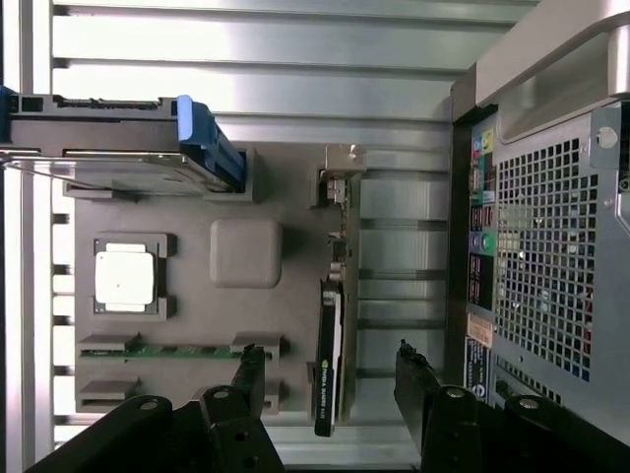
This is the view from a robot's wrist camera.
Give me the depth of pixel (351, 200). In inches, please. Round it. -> Estimated at 10 inches.
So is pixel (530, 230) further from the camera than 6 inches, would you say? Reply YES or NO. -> YES.
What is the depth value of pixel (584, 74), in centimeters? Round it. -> 17 centimeters from the camera.
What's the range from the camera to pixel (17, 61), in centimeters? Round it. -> It's 30 centimeters away.
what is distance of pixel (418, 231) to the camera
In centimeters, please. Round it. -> 31 centimeters, roughly.
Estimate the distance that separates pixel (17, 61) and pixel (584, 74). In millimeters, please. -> approx 378 millimeters
